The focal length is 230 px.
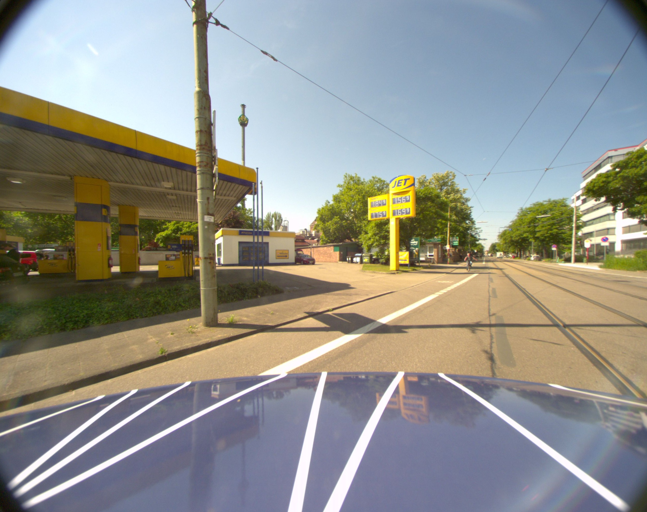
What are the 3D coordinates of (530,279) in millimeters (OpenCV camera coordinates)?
(13131, 1364, 14509)

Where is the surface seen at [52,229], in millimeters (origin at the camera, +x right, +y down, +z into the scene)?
(-41856, -4476, 34908)

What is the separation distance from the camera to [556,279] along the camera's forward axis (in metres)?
14.8

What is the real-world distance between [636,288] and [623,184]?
12192 mm

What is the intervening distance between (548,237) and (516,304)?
50779mm

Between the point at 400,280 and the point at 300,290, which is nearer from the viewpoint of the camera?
the point at 300,290

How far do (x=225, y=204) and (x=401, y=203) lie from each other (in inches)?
531

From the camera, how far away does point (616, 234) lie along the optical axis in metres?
48.1

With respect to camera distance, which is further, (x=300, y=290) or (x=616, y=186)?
(x=616, y=186)

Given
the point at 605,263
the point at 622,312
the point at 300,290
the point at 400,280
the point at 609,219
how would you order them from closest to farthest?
the point at 622,312
the point at 300,290
the point at 400,280
the point at 605,263
the point at 609,219

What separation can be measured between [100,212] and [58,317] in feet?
23.9

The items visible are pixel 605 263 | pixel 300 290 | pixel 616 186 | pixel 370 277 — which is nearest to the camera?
pixel 300 290

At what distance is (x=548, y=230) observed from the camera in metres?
42.3

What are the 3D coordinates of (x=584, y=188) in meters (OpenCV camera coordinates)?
(21.80, -5.89, 19.08)

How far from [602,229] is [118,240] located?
83356 mm

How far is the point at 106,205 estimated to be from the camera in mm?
10279

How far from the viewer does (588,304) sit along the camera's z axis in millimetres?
7544

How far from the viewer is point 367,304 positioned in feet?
26.7

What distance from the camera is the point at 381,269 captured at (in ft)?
68.4

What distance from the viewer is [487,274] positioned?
59.3ft

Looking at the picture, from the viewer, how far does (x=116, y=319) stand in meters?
5.29

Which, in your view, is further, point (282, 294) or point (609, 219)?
point (609, 219)

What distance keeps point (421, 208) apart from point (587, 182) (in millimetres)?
13431
